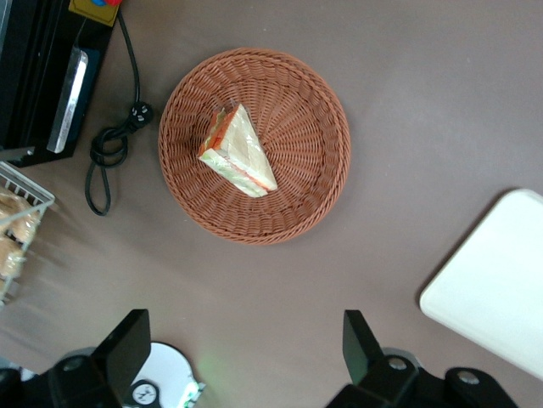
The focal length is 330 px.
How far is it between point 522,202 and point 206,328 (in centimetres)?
61.0

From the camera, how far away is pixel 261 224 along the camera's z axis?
0.552 meters

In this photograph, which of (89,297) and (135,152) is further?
(89,297)

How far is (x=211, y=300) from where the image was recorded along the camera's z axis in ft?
2.126

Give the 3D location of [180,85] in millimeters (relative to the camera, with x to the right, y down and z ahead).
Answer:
(-136, -178, 476)

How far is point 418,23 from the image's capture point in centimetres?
46.8

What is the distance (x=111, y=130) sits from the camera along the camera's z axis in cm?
54.8

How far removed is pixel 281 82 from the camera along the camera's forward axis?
1.616 feet

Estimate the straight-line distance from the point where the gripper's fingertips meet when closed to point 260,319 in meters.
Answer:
0.512

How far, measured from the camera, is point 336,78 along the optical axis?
19.74 inches

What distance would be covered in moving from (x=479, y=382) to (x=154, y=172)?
569 mm

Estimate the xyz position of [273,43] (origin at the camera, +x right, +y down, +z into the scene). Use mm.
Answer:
(0, -249, 496)

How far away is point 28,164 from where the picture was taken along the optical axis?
0.481m

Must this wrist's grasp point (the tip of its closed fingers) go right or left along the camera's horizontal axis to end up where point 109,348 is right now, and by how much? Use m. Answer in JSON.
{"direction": "left", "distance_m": 0.045}

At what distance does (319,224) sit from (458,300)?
0.285 meters

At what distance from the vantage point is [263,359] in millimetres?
677

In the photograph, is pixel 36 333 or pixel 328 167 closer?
pixel 328 167

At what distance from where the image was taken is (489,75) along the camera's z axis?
47.7 centimetres

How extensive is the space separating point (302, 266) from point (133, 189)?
33.7 centimetres

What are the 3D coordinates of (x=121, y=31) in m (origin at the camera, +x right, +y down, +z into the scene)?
(-0.240, -0.278, 0.515)

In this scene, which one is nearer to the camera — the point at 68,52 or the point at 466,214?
the point at 68,52

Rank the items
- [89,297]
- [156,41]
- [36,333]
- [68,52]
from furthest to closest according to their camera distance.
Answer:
[36,333], [89,297], [156,41], [68,52]

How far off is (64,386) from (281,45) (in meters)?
0.505

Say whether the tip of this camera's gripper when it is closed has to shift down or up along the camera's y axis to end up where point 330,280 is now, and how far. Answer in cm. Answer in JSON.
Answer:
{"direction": "down", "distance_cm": 7.9}

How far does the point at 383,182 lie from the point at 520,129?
0.213 meters

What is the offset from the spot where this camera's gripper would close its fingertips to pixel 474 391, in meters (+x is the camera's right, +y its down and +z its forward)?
(0.067, -0.003, -0.074)

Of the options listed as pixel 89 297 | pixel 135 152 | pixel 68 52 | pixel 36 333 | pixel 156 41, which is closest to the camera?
pixel 68 52
